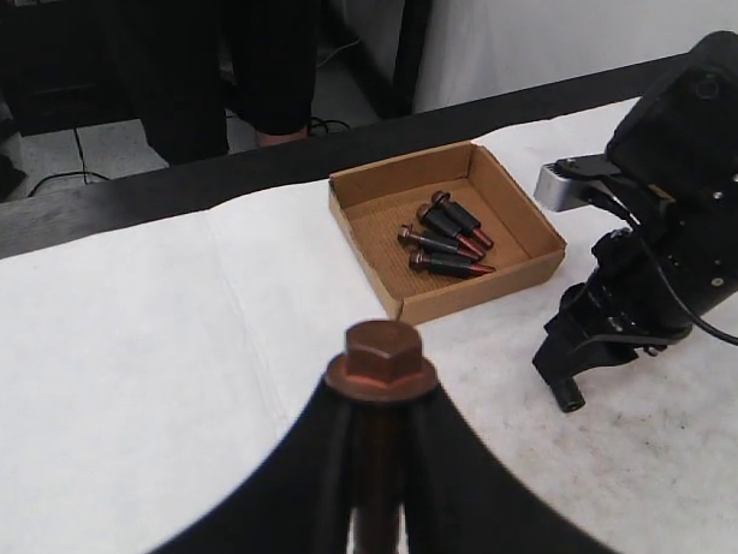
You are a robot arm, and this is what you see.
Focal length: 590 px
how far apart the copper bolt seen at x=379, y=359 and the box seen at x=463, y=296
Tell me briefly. Around 38.2 cm, point to point.
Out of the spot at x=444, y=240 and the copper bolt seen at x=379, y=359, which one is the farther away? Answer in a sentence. The more distant is the spot at x=444, y=240.
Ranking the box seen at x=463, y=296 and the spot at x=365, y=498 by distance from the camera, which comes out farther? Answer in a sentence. The box seen at x=463, y=296 is the farther one.
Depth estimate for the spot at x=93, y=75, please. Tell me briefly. 162.9 cm.
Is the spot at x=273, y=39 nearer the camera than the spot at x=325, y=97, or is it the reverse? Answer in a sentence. The spot at x=273, y=39 is the nearer one.
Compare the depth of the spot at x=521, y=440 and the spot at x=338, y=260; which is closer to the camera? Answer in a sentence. It looks like the spot at x=521, y=440 is nearer.
